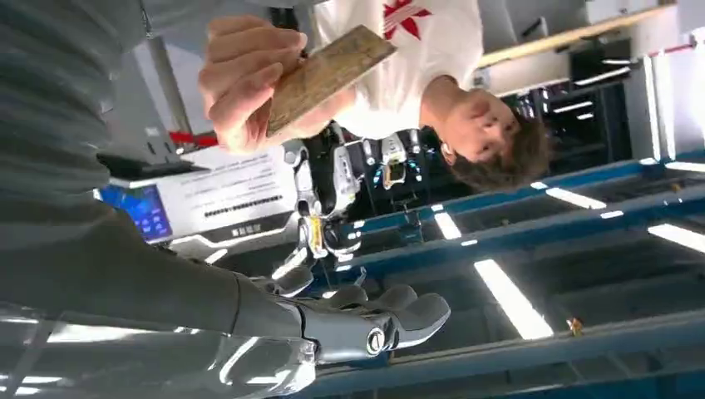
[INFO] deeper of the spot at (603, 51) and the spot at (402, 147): spot at (402, 147)
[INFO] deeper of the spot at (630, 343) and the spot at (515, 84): spot at (515, 84)
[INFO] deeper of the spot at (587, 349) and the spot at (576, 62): spot at (576, 62)
